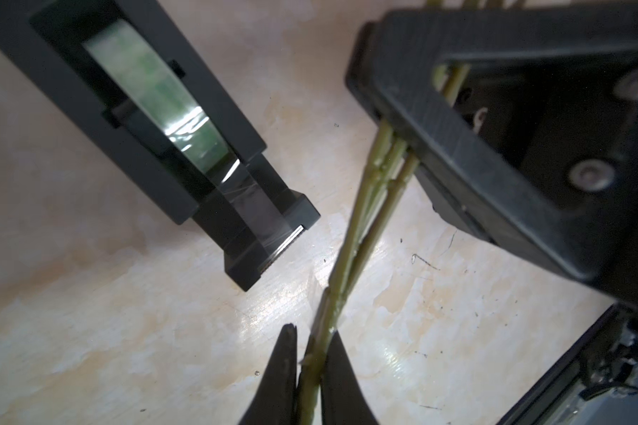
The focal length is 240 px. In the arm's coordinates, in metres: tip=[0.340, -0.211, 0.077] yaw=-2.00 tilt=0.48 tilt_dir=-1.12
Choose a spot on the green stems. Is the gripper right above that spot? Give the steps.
Green stems: pixel (350, 244)
Spot straight below the gripper: (273, 275)
Gap right in the image ≈ 0.006 m
Gap up in the image ≈ 0.041 m
Image right, in the arm's axes = (cos(yaw), sin(yaw)) = (cos(-2.00), sin(-2.00)) = (-0.416, -0.909)
Image up, in the arm's axes = (-sin(yaw), cos(yaw)) = (0.909, -0.416)
Move = gap right × image right + gap up × image up = 0.006 × (-0.416, -0.909) + 0.041 × (0.909, -0.416) = (0.035, -0.023) m
Goal = tip + move = (0.340, -0.211) + (0.035, -0.023) = (0.375, -0.234) m
Length of the move = √(0.035² + (-0.023)²) = 0.042 m
Lined up (within 0.02 m)? 0.042 ≥ 0.02, so no
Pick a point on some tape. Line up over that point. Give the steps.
Tape: pixel (153, 84)
Spot straight below the gripper: (273, 275)
Gap right in the image ≈ -0.047 m
Gap up in the image ≈ 0.085 m
Image right, in the arm's axes = (cos(yaw), sin(yaw)) = (cos(-2.00), sin(-2.00)) = (-0.416, -0.909)
Image up, in the arm's axes = (-sin(yaw), cos(yaw)) = (0.909, -0.416)
Move = gap right × image right + gap up × image up = -0.047 × (-0.416, -0.909) + 0.085 × (0.909, -0.416) = (0.097, 0.007) m
Goal = tip + move = (0.340, -0.211) + (0.097, 0.007) = (0.437, -0.204) m
Length of the move = √(0.097² + 0.007²) = 0.097 m
Already lined up (within 0.02 m)? 0.097 ≥ 0.02, so no
